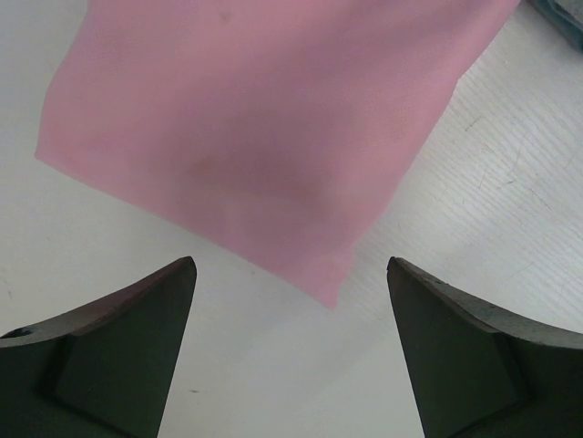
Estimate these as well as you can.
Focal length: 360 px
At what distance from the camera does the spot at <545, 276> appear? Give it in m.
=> Roughly 0.229 metres.
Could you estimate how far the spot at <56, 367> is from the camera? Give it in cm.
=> The depth is 6.5 centimetres.
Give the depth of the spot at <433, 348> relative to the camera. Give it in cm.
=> Somewhere near 10.2 centimetres.
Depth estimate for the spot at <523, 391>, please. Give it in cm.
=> 6.2 centimetres, roughly.
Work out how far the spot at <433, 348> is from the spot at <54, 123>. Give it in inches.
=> About 8.9 inches apart.
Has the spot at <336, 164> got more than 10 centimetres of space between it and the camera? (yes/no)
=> Yes.
